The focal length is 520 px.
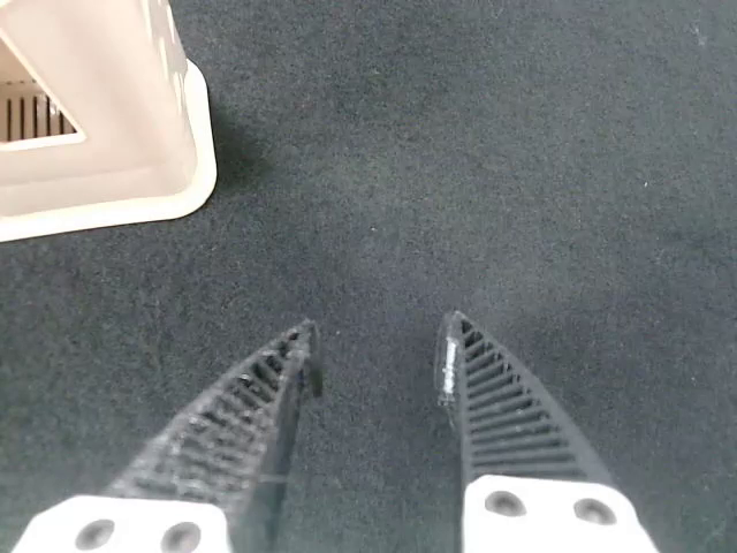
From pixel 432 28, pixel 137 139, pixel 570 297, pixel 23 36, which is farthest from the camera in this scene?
pixel 432 28

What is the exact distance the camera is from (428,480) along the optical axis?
0.169 metres

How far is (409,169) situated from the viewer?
0.654 ft

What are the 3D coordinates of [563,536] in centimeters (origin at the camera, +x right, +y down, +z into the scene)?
(2.8, 3.7, 7.3)

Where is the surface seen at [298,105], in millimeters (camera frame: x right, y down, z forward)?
(-25, -64, 204)

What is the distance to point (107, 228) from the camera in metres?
0.184

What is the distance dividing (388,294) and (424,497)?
67mm

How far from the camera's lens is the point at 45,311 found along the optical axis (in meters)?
0.175

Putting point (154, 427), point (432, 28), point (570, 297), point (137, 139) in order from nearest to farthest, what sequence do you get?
1. point (137, 139)
2. point (154, 427)
3. point (570, 297)
4. point (432, 28)

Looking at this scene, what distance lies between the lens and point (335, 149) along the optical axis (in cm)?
20.0

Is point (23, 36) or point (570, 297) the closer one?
point (23, 36)

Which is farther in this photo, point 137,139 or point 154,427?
point 154,427

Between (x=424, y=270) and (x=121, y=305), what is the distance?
4.13 inches

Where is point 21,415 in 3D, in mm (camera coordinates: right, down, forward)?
(-107, 46, 165)

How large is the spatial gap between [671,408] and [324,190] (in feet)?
0.473

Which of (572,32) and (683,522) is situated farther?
(572,32)

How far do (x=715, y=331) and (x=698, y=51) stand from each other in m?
0.123

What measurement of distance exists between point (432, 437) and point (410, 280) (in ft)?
0.176

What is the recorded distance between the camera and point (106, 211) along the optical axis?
0.179 metres

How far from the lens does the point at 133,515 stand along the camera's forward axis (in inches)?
2.80

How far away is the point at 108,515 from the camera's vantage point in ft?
0.233

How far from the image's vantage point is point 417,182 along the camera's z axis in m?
0.198
